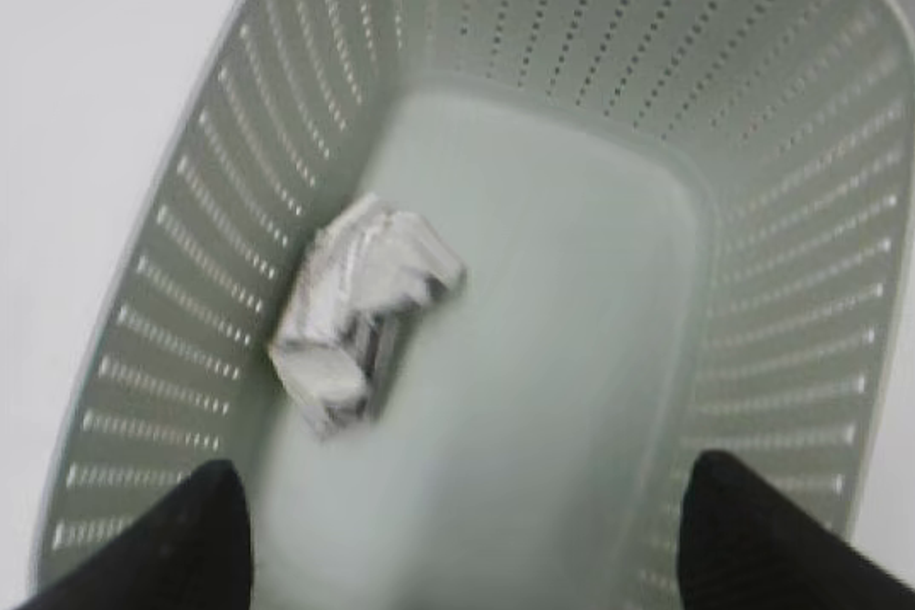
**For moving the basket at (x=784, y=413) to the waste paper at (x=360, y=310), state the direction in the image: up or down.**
Up.

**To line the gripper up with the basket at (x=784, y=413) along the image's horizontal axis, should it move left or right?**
Right.

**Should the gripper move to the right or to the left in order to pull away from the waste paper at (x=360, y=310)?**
Right.

